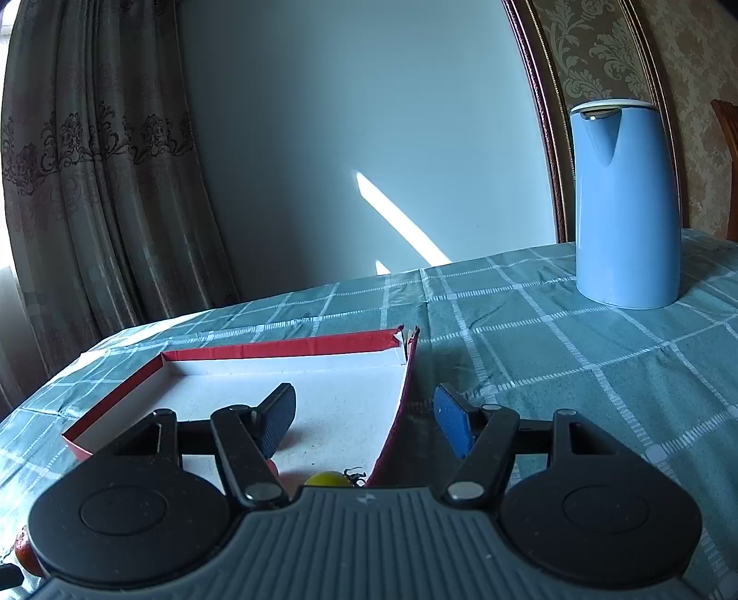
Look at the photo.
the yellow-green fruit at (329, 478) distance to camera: 16 centimeters
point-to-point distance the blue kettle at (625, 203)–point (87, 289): 120 centimeters
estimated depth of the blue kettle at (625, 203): 27 centimeters
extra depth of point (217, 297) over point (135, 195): 41 centimeters
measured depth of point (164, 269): 105 centimeters
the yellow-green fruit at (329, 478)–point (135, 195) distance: 113 centimeters
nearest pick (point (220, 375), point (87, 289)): Point (220, 375)
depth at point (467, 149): 88 centimeters
